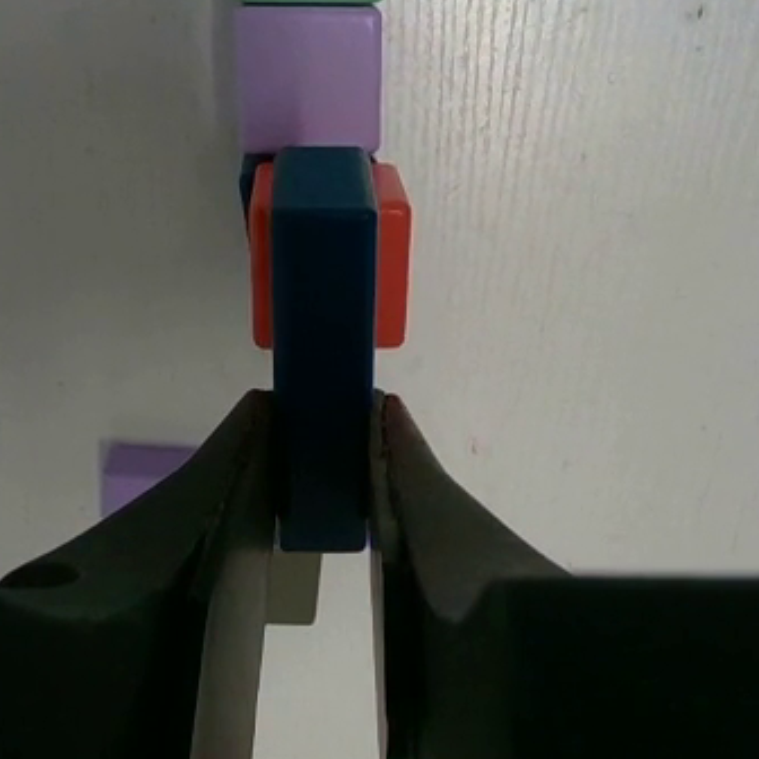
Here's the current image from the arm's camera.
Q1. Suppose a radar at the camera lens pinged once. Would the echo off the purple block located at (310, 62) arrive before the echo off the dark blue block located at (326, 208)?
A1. no

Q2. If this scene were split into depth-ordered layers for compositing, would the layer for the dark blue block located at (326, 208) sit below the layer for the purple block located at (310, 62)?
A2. no

